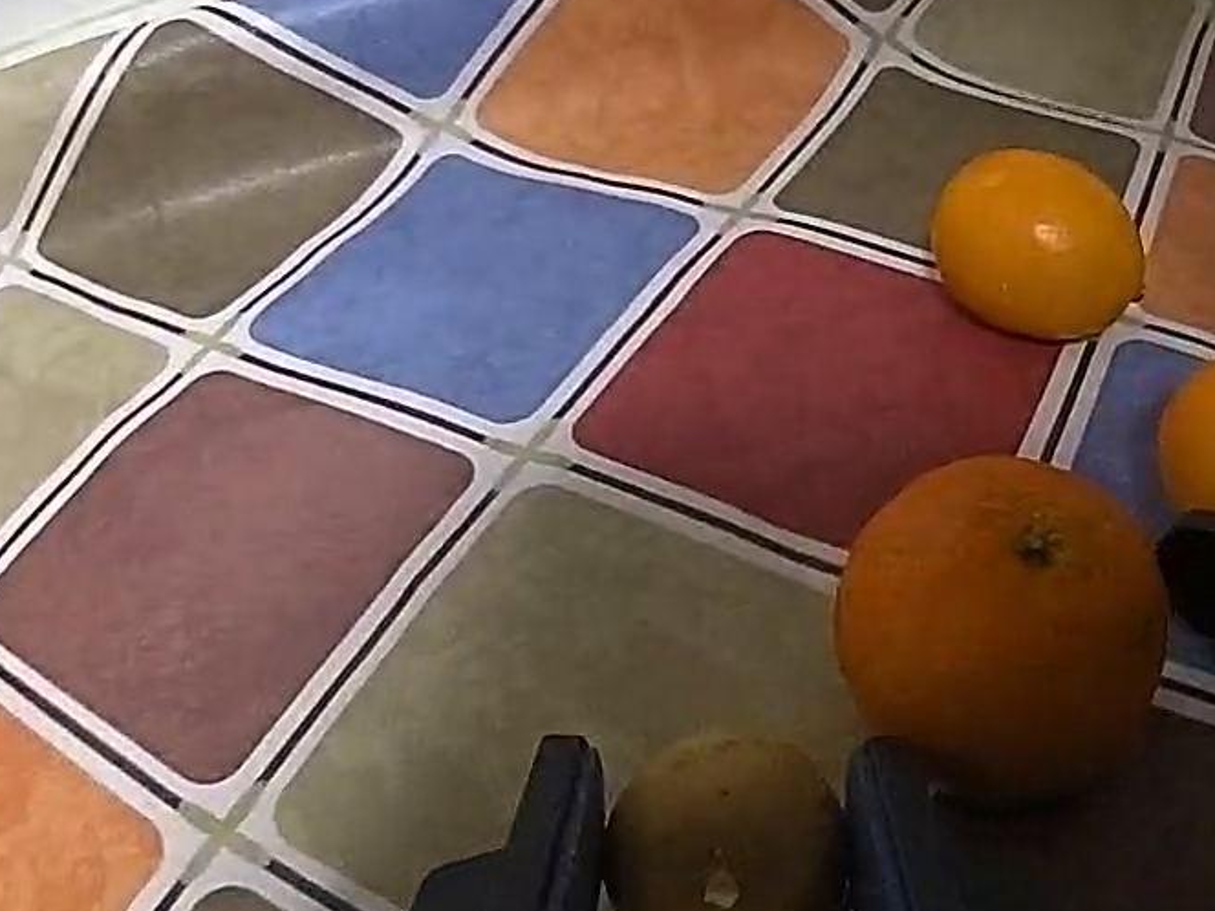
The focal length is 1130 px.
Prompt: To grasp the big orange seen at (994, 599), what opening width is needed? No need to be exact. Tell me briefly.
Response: Around 4 cm, I'd say.

